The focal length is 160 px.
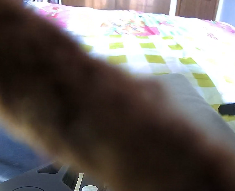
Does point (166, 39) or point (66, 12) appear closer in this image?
point (166, 39)

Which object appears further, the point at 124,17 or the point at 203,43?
the point at 124,17

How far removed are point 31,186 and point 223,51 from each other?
0.730 metres

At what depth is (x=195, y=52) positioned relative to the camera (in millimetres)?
498

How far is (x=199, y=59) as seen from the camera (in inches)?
17.75

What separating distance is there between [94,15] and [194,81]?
0.868 metres

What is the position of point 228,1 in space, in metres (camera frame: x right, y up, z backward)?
(2.026, 1.872, -2.004)

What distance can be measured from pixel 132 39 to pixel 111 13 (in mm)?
556

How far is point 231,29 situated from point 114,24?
41.37 inches

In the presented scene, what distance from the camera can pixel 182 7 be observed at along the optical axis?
2.403m

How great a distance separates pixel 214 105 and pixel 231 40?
2.256 ft

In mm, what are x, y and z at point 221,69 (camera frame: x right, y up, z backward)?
(328, 90, -412)

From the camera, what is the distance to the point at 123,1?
196.5 cm

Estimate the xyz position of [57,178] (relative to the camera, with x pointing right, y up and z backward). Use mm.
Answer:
(-29, -38, -62)

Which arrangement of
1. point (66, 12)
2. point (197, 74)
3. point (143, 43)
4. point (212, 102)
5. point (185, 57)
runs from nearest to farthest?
1. point (212, 102)
2. point (197, 74)
3. point (185, 57)
4. point (143, 43)
5. point (66, 12)

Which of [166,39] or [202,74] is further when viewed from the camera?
[166,39]

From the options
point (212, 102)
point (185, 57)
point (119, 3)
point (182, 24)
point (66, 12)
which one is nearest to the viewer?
point (212, 102)

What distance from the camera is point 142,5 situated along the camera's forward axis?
2001 millimetres

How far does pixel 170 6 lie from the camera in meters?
2.013

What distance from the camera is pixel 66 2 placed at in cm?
195.3

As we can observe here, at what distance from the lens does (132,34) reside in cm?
63.4

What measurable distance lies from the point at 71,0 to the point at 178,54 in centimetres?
215.1

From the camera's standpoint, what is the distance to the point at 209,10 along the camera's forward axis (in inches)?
93.14
